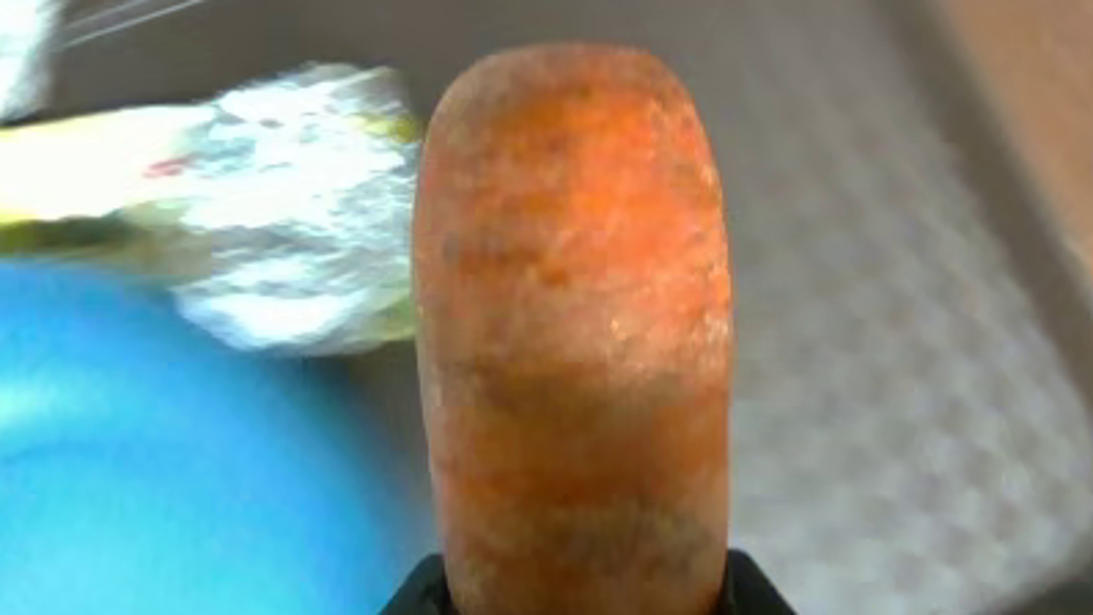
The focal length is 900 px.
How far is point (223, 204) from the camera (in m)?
0.265
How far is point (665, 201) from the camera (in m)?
0.075
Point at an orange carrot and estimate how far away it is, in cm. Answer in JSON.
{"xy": [572, 240], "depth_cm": 7.2}
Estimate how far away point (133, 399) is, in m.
0.259
